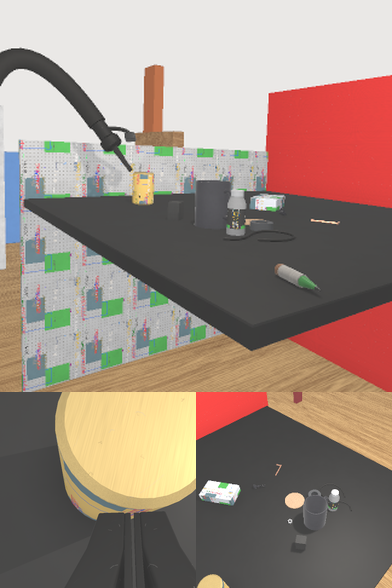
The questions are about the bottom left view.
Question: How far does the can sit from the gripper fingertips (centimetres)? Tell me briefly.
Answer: Approximately 3.4 cm.

